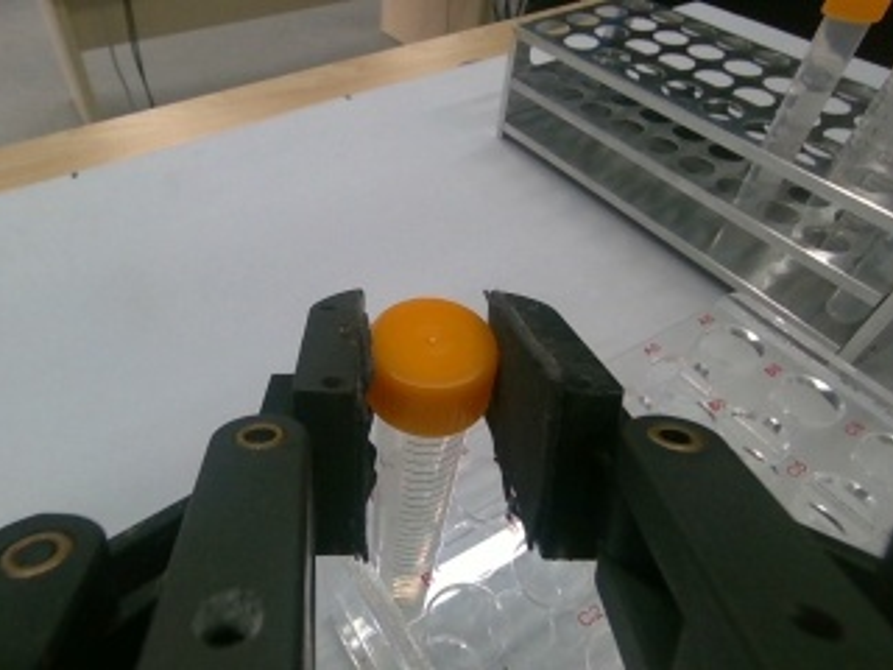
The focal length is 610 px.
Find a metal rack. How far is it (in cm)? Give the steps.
Pixel: (643, 90)
Opposite edges: (677, 247), (798, 62)
Size in pixels = √((798 - 677)² + (247 - 62)²) = 221 px
Real size ≈ 11.5 cm
Distance from the camera = focal length × real size / size in pixels = 610 × 11.5 / 221 = 31.7 cm
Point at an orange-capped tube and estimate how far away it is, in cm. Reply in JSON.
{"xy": [433, 339], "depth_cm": 9.7}
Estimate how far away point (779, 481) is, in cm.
15.4
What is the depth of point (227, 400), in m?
0.258
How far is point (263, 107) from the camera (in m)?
0.480
